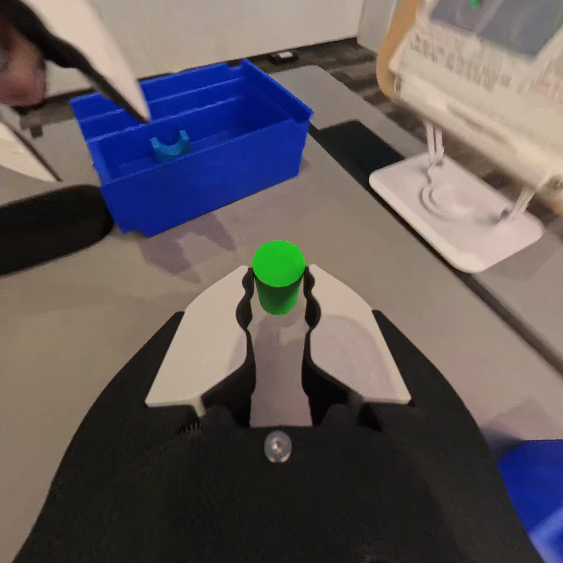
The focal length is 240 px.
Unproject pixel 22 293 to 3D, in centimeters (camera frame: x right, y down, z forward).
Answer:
(-33.1, 1.6, 30.1)

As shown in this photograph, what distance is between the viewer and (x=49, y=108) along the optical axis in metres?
1.929

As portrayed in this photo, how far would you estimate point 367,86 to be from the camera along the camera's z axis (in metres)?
2.152

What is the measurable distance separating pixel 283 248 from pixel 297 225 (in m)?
0.226

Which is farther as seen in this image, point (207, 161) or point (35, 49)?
point (207, 161)

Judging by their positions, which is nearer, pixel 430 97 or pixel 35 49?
pixel 35 49

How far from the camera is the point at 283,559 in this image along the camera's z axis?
37mm

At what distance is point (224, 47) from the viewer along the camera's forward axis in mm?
2202

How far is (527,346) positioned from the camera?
266mm

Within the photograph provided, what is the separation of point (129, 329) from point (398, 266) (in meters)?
0.348

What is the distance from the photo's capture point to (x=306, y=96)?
54.8 cm

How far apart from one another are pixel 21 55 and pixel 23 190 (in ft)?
1.187

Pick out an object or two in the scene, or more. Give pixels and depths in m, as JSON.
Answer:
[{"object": "green cylindrical pillar block", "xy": [278, 279], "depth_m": 0.133}, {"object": "light blue arch block", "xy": [171, 147], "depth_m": 0.422}, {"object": "grey desk", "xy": [91, 320], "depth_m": 0.284}, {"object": "blue plastic bin", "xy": [198, 195], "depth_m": 0.330}]

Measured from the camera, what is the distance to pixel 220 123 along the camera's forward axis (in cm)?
45.7

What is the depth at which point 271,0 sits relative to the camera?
83.19 inches

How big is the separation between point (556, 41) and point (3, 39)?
38.9 cm

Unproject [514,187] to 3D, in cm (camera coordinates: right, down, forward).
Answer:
(129.8, -52.4, 131.6)

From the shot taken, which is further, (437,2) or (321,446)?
(437,2)
